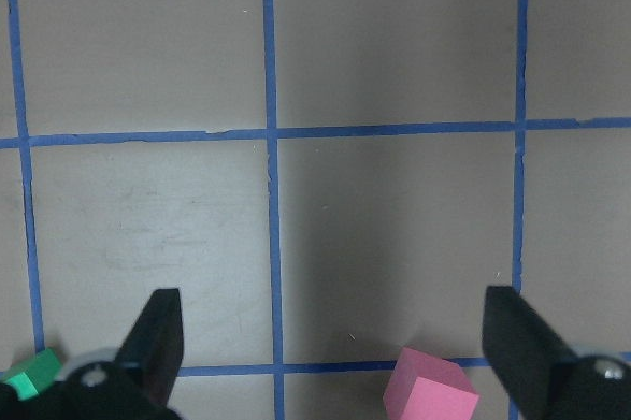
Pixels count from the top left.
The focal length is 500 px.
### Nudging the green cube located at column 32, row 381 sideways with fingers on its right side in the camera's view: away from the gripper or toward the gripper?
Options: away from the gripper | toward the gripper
away from the gripper

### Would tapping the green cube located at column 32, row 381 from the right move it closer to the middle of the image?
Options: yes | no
no

